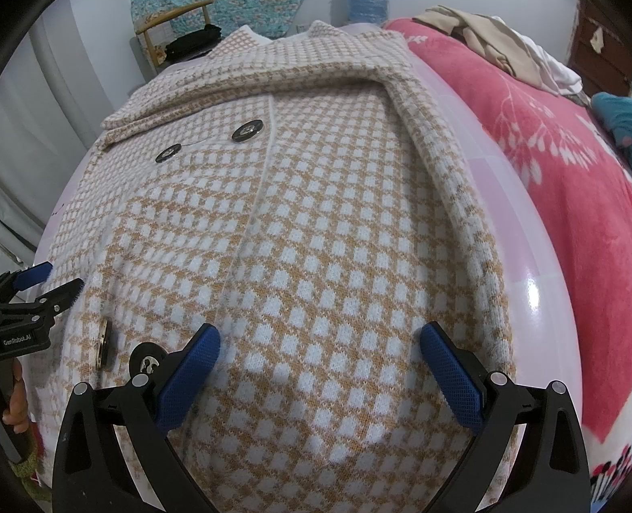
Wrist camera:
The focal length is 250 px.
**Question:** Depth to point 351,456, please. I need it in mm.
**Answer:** Somewhere near 80mm.

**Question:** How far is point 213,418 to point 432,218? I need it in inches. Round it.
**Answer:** Estimated: 6in.

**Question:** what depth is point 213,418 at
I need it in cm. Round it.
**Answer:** 9cm from the camera.

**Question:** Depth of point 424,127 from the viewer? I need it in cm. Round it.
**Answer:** About 14cm.

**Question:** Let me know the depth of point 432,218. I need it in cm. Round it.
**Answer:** I'd say 13cm.

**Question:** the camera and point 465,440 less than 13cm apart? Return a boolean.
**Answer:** true

